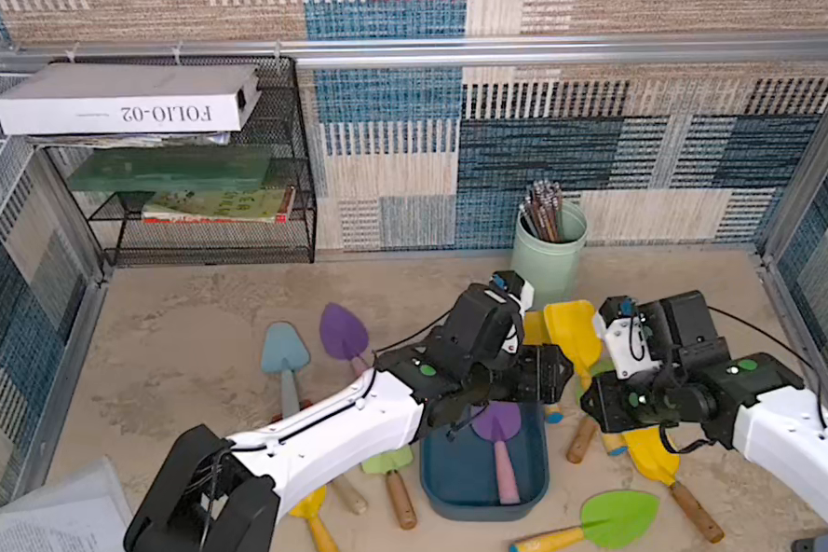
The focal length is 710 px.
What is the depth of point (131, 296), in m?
1.192
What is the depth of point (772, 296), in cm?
119.5
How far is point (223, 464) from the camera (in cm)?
52.3
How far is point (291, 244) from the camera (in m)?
1.098
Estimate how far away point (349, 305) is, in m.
1.169
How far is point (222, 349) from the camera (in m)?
1.118
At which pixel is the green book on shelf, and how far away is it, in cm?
(101, 168), 103.0 cm
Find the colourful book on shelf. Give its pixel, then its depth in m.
(273, 207), 1.023 m
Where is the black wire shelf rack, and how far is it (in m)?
(245, 195), 1.044 m
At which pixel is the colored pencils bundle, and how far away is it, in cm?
(543, 206), 105.2 cm
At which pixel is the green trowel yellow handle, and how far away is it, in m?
(610, 518), 0.930 m
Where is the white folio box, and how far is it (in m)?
(90, 98), 0.813 m
